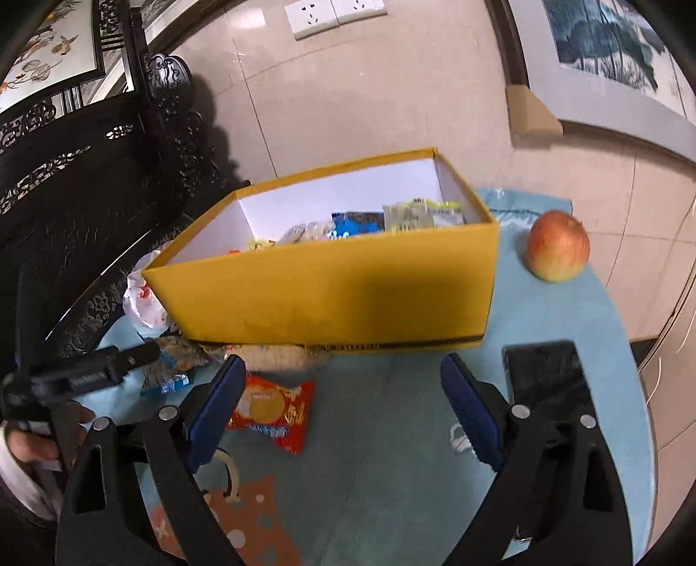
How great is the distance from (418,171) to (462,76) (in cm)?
21.2

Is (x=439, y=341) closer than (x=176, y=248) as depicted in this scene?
Yes

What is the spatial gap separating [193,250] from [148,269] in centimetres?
8.0

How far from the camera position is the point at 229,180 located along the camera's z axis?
1.587ft

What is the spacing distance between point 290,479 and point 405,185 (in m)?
0.360

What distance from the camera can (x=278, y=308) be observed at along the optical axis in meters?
0.211

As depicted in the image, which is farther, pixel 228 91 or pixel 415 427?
pixel 228 91

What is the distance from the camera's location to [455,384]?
3.72 inches

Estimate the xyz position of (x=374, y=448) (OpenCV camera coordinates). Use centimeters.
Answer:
(2.1, 11.8, 16.6)

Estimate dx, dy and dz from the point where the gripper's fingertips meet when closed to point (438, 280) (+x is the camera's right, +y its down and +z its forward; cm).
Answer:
(6.1, -4.0, 4.0)

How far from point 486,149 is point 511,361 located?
37.7 cm

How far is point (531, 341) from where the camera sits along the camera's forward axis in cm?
19.3

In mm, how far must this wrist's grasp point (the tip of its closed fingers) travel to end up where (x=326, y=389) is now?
104

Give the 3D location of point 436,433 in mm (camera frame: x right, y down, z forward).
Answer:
(66, 107, 163)

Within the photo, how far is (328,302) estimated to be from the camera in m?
0.198

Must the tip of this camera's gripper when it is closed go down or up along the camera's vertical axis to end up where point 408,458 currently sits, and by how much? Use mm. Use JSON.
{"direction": "down", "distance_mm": 84}

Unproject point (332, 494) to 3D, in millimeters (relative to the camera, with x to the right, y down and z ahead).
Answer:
(-9, 145, 144)

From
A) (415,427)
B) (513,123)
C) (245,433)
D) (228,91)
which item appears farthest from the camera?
(228,91)

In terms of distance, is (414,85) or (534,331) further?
(414,85)

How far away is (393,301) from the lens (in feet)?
0.618

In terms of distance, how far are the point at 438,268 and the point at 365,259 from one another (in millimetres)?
47

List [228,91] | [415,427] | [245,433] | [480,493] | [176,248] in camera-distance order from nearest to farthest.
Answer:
[480,493] → [415,427] → [245,433] → [176,248] → [228,91]

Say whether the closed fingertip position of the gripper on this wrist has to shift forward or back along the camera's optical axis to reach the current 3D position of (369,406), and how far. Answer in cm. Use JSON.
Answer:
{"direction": "forward", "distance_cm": 6.6}

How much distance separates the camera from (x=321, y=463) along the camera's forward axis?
0.164 m

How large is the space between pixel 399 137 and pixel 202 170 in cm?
39.7

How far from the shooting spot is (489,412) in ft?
0.224

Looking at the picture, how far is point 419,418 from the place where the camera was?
17.7 centimetres
